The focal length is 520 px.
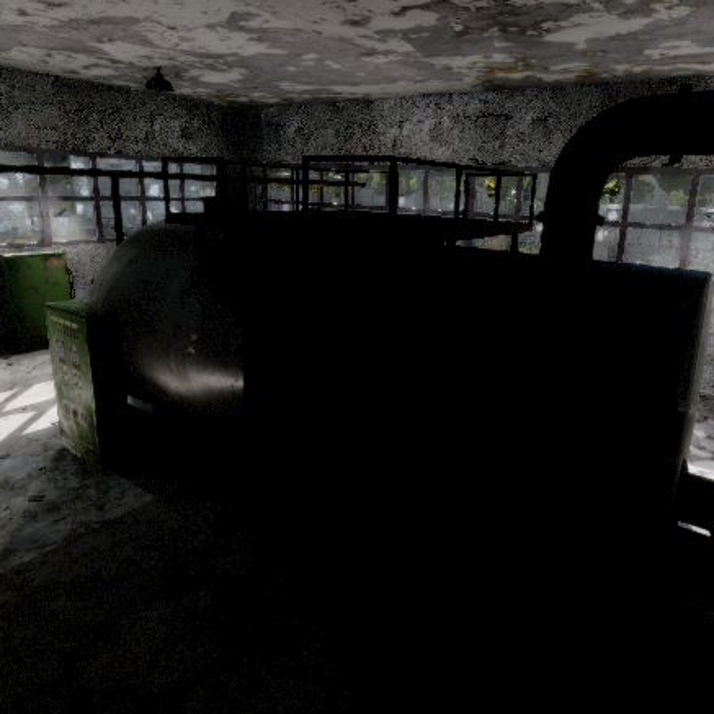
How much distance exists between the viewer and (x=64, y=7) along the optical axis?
315 inches

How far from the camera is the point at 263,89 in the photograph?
13.9 m

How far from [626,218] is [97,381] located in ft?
35.5

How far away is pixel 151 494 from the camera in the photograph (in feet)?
26.8

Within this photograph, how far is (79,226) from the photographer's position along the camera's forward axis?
37.8 m

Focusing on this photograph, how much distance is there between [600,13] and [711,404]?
8468 mm

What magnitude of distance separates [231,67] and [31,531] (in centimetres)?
962

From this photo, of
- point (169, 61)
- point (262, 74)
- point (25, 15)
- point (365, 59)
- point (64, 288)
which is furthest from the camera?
point (64, 288)

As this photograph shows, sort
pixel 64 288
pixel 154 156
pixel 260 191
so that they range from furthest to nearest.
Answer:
pixel 260 191 > pixel 154 156 > pixel 64 288

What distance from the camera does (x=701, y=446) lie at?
30.0 ft

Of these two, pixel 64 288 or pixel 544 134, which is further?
pixel 64 288

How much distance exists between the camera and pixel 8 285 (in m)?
13.8

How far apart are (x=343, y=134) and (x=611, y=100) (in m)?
7.80

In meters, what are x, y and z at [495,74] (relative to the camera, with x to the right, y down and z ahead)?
(3.00, -6.08, 10.42)

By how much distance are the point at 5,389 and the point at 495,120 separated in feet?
41.4

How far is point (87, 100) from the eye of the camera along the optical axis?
566 inches

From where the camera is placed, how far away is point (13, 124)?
526 inches

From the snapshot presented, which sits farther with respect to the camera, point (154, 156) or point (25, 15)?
point (154, 156)

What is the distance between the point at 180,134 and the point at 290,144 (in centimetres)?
333

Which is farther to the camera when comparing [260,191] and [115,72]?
[260,191]

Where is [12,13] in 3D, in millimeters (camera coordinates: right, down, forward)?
(-5416, -5505, 8545)

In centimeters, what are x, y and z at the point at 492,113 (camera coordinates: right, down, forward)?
(344, -614, 1229)

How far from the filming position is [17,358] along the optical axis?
552 inches
